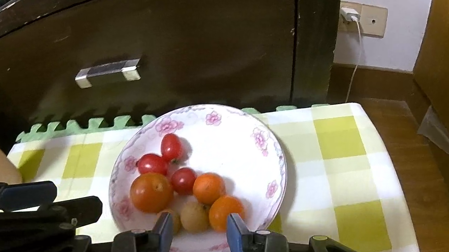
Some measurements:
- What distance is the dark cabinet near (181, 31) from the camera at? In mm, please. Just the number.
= 267
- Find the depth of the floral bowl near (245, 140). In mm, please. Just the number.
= 292
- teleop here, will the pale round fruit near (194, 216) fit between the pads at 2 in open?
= yes
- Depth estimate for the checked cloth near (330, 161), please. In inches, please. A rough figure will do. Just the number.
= 11
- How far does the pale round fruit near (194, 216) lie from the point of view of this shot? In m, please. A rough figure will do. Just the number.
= 0.24
